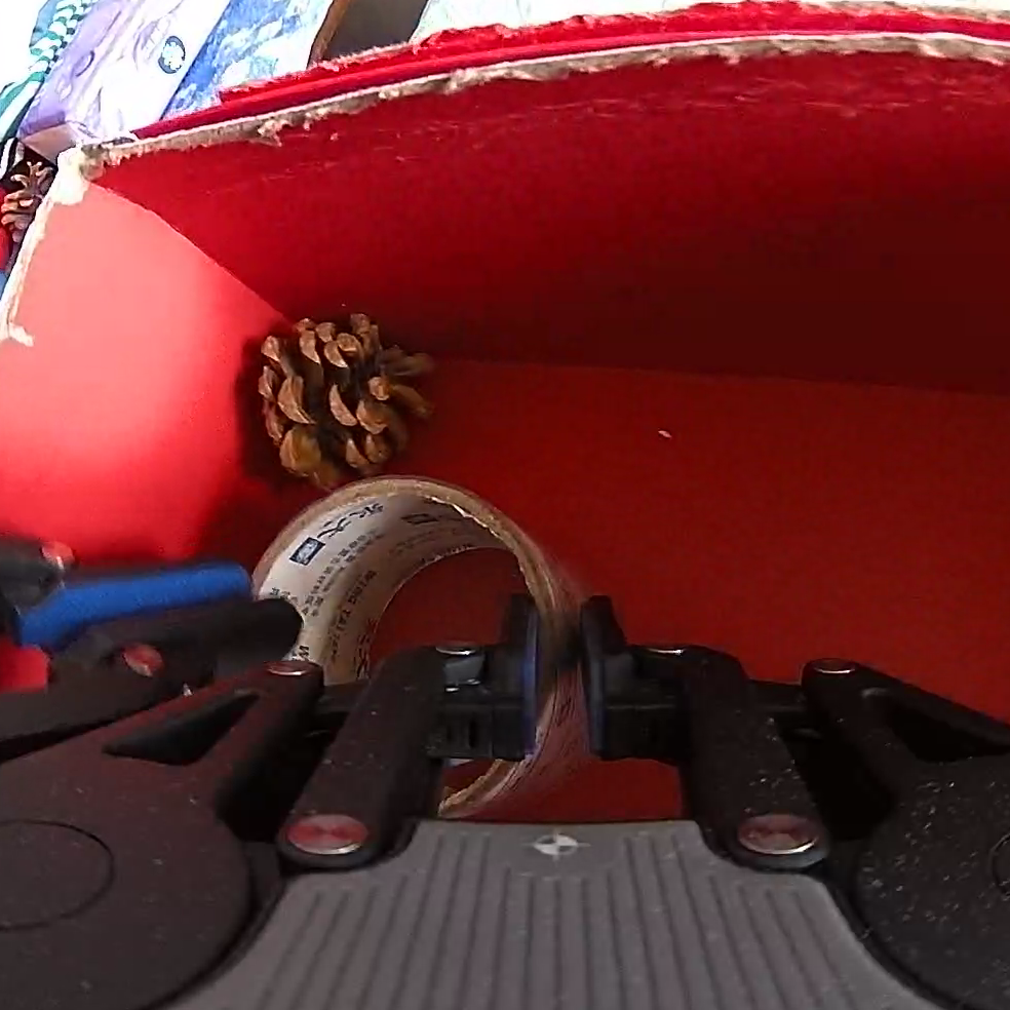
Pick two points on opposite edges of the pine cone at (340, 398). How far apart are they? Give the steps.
Actual size ≈ 4.7 cm
Edge pixels: (260, 415), (414, 384)
Size in pixels = √((414 - 260)² + (415 - 384)²) = 157 px
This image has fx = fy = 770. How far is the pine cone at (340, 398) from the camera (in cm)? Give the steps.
Depth = focal length × actual size / size in pixels = 770 × 4.7 / 157 = 23.1 cm
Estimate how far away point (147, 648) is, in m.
0.114
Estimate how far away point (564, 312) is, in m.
0.202
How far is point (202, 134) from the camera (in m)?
0.143
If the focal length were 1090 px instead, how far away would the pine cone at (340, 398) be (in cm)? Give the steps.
Depth = focal length × actual size / size in pixels = 1090 × 4.7 / 157 = 32.6 cm
